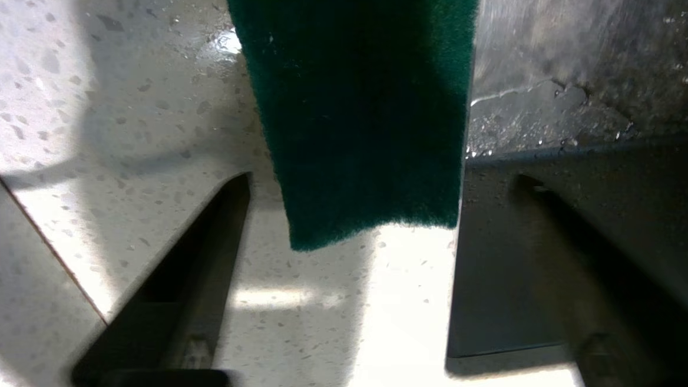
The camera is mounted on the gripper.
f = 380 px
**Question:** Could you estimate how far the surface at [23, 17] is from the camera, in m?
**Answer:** Approximately 0.111 metres.

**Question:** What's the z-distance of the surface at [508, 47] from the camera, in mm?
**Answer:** Approximately 351 millimetres.

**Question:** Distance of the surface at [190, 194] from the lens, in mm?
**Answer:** Approximately 144 millimetres.

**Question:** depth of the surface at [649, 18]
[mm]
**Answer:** Approximately 344 millimetres.

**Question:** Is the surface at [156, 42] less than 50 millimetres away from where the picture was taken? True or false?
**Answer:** False.

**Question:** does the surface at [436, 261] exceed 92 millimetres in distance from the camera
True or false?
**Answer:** True.

